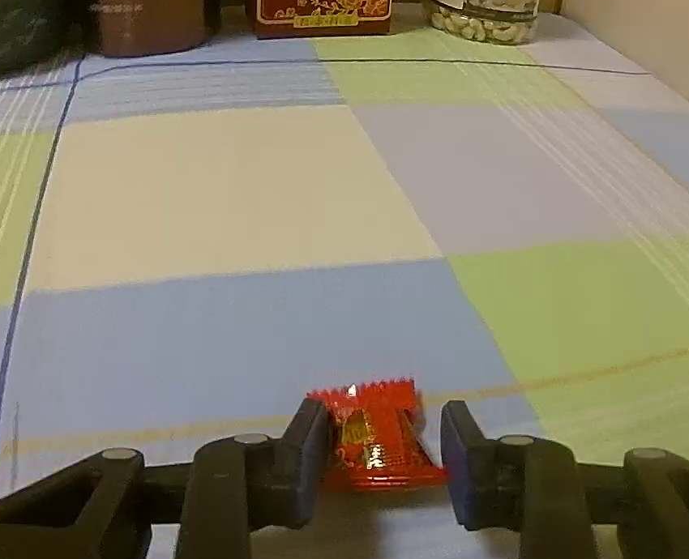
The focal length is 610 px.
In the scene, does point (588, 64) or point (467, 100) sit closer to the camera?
point (467, 100)

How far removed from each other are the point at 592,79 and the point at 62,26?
40.6cm

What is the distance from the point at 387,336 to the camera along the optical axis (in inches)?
8.33

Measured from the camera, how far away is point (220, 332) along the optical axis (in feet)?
0.683

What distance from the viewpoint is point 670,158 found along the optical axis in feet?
1.116

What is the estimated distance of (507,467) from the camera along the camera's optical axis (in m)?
0.101

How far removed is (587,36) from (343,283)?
43.7 centimetres

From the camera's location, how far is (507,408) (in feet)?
0.623

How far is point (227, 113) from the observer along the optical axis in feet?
1.092

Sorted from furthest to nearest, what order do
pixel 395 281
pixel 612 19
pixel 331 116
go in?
1. pixel 612 19
2. pixel 331 116
3. pixel 395 281

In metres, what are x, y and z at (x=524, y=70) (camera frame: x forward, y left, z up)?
(0.427, -0.135, 0.159)

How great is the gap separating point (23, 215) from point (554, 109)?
323 mm

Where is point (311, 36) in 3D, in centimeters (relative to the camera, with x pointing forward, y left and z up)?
(43.5, 2.7, 18.4)

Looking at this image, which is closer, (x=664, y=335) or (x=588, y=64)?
(x=664, y=335)

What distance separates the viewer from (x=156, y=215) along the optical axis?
0.844 ft

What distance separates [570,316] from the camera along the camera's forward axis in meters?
0.224

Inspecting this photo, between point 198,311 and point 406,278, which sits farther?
point 406,278

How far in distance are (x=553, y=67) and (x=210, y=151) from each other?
29.1 centimetres

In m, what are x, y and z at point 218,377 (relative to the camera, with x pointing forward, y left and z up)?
(0.193, 0.041, -0.032)

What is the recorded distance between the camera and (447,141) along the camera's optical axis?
32.6 centimetres

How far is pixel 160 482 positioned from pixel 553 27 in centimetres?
56.0

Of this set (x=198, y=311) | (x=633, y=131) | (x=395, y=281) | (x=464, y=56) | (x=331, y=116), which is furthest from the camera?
(x=464, y=56)

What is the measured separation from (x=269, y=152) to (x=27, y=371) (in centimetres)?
16.7
